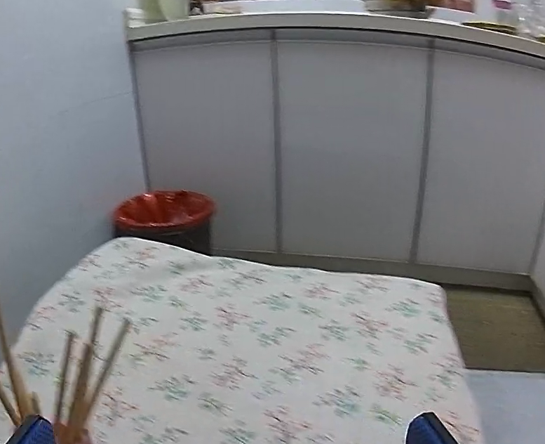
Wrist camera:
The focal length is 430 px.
How far away does the surface at x=245, y=254 sit from the point where this was shot? Reply in plain English. Roughly 130.7cm from the viewpoint.
Camera-to-surface at x=499, y=330 range? Reply in plain English. 105.8cm from the camera.
Which one is closer up, the surface at x=346, y=145 or the surface at x=84, y=437? Reply in plain English. Going with the surface at x=84, y=437.
Any idea how far the surface at x=499, y=330 is from the surface at x=200, y=69? Reply in plain English. Roughly 106.9cm.
Where along the depth axis is the surface at x=304, y=288, counting from the camera? Reply in plain English. Estimated at 67.4cm.
Verify: the surface at x=92, y=134 has smaller depth from the camera than the surface at x=200, y=69. Write 1 for yes and 0 for no. 1
